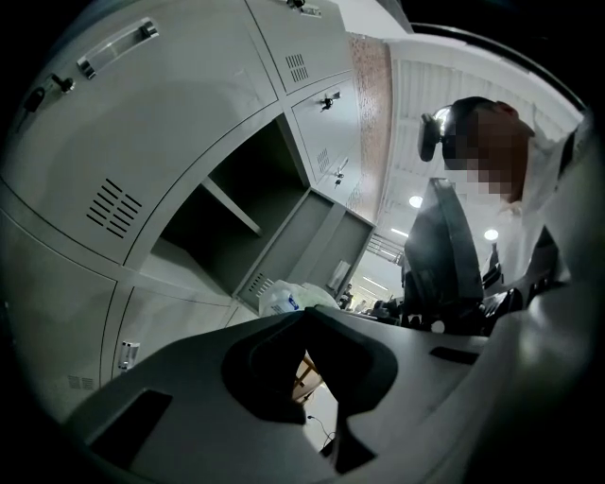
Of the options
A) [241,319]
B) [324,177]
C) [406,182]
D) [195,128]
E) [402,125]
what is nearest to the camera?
[195,128]

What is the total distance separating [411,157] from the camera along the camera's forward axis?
10.318 ft

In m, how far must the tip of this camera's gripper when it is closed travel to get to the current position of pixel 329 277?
0.314

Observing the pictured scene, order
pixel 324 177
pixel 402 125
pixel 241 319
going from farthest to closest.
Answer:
pixel 402 125 > pixel 324 177 > pixel 241 319

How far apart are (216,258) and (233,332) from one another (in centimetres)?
48.3

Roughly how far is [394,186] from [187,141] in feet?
18.601

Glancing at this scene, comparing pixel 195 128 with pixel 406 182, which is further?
pixel 406 182

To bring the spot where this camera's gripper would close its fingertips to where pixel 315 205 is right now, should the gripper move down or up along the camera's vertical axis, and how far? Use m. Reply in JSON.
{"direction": "up", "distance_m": 0.173}

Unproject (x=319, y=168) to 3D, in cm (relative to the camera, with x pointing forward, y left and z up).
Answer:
(46.7, -5.4, 25.4)

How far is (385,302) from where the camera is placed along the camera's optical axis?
0.227m

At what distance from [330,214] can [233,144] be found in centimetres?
33.0

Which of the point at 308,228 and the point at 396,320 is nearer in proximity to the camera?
the point at 396,320

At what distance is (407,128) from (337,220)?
164.90 inches

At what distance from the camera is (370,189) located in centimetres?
295.7

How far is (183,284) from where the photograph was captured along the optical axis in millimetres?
252

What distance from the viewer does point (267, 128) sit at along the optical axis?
318mm

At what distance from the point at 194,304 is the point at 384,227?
6558 millimetres

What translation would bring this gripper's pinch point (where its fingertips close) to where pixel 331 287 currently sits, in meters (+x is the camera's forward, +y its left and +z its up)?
(0.292, -0.073, -0.084)

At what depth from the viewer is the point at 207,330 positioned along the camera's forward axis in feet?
1.080

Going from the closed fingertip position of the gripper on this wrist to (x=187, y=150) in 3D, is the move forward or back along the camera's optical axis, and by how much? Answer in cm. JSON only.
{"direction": "forward", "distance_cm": 5.2}

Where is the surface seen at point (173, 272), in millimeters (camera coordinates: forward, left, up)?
(255, 296, -72)

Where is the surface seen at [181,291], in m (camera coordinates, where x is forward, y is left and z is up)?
(0.239, 0.257, -0.107)

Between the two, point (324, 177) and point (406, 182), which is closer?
point (324, 177)

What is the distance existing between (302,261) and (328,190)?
34.5 centimetres

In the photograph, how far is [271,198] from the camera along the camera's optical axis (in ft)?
1.649

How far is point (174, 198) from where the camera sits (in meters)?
0.177

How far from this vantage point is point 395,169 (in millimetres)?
3822
